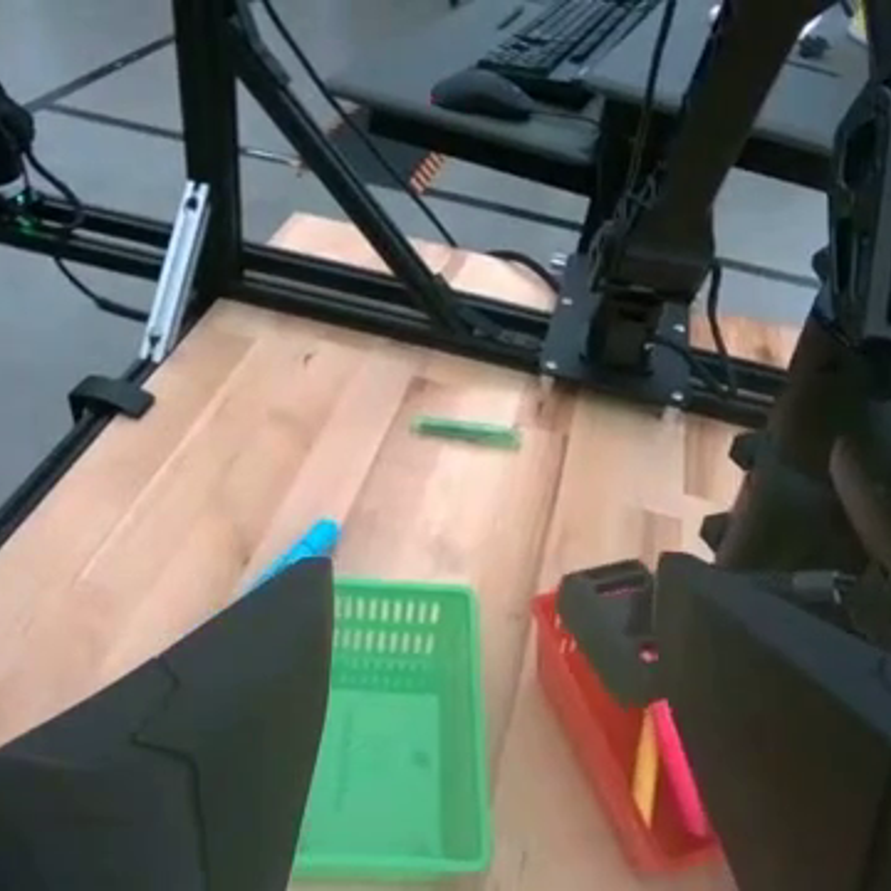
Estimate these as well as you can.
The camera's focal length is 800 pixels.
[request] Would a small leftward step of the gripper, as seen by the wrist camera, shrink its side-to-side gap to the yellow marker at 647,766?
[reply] no
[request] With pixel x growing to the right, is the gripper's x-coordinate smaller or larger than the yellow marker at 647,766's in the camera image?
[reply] smaller
